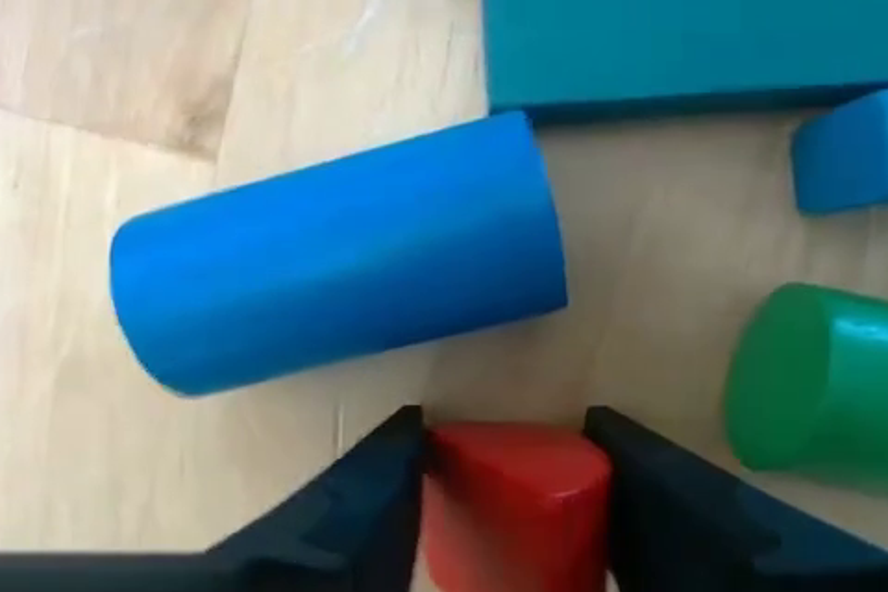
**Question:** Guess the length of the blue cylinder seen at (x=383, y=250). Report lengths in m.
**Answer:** I'd guess 0.059 metres.

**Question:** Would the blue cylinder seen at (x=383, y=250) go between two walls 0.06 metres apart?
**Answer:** yes

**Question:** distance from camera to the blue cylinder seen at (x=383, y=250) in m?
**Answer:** Roughly 0.078 metres.

